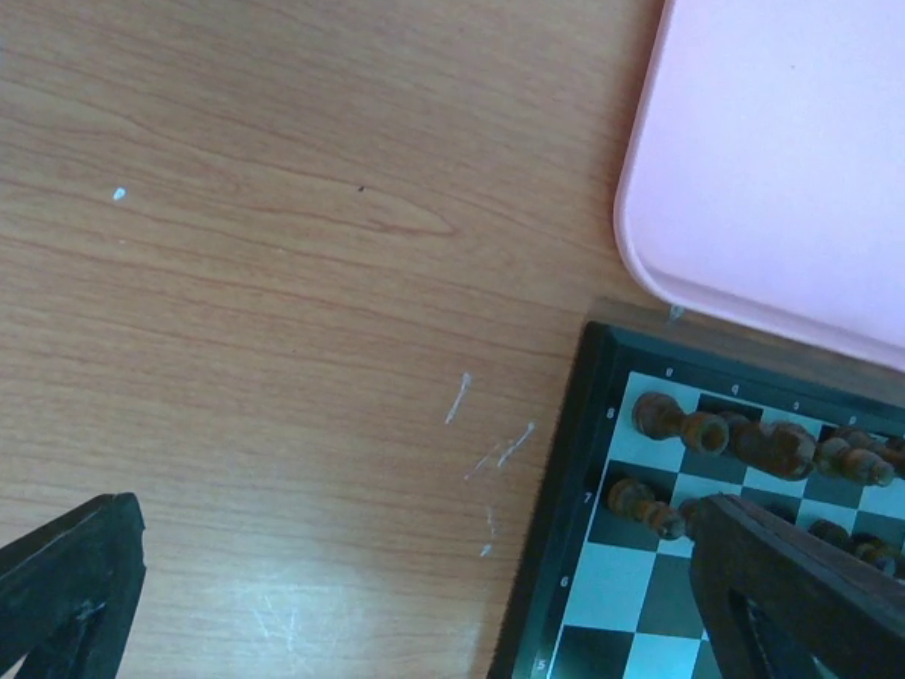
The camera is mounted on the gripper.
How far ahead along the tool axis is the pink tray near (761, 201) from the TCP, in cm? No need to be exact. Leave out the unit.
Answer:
17
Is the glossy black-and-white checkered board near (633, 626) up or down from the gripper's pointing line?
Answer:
down
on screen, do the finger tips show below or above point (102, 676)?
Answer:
above
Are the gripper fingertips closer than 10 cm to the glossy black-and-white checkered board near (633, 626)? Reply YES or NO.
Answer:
NO
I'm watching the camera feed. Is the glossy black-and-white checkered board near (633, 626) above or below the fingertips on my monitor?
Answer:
below
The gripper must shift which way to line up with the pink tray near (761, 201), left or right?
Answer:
right
